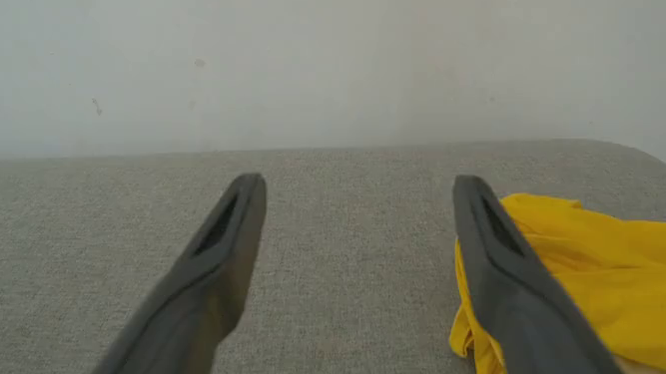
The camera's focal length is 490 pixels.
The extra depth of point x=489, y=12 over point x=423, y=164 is 67 mm.
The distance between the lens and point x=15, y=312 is 277 mm.
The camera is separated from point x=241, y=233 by 92 mm.
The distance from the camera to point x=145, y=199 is 370 mm.
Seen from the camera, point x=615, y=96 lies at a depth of 518 mm.
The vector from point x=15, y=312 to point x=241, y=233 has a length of 247 mm.
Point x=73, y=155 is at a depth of 592 mm.
